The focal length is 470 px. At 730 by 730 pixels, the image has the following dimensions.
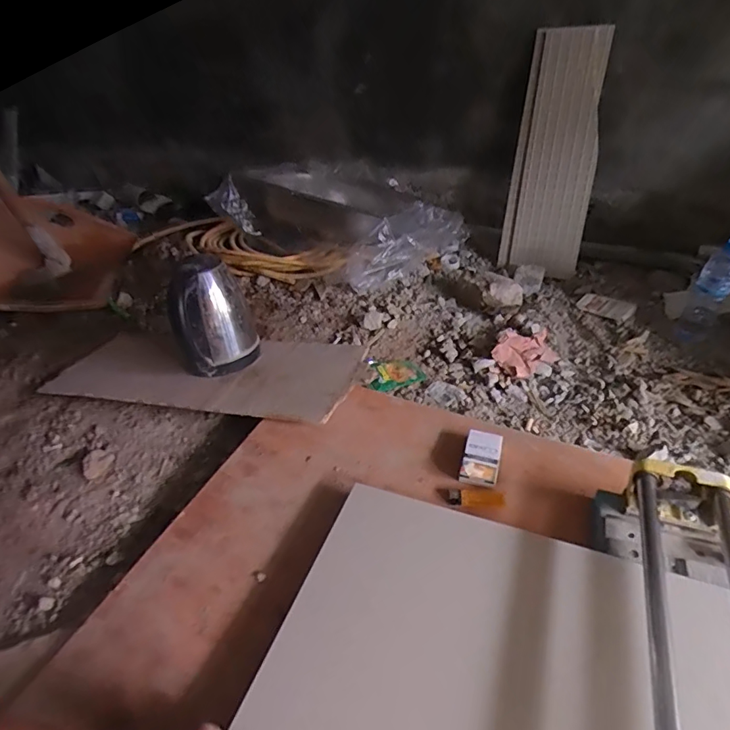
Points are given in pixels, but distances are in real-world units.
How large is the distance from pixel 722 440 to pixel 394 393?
21.45 inches

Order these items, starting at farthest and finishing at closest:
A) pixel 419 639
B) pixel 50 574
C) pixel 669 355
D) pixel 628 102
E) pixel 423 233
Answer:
pixel 423 233 > pixel 628 102 > pixel 669 355 > pixel 50 574 > pixel 419 639

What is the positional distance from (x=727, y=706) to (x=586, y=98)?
1113 millimetres

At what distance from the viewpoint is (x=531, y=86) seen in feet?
3.580

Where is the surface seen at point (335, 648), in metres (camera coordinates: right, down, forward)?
(-0.031, 0.302, 0.505)

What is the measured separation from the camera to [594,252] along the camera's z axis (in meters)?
1.264

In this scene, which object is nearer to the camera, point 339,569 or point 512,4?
point 339,569

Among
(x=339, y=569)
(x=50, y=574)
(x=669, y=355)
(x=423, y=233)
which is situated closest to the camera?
(x=339, y=569)

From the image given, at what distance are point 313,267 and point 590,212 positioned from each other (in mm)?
737

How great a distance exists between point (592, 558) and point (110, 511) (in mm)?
660

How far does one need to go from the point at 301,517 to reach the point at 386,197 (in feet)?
3.553

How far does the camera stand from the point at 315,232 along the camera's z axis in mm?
1300

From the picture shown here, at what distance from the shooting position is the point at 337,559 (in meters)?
0.582

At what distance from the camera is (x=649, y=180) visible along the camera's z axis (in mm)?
1143

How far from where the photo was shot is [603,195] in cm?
118.6

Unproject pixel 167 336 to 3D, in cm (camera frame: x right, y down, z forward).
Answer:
(-49.1, -7.1, 117.8)

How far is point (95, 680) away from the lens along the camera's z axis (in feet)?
1.693

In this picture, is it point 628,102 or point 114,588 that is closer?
point 114,588

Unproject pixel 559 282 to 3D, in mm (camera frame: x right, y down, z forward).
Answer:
(502, -212, 1222)

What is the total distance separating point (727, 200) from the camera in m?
1.098

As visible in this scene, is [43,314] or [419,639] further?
[43,314]

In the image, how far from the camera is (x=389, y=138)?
1.312 m

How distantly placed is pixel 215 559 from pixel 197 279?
0.472 meters
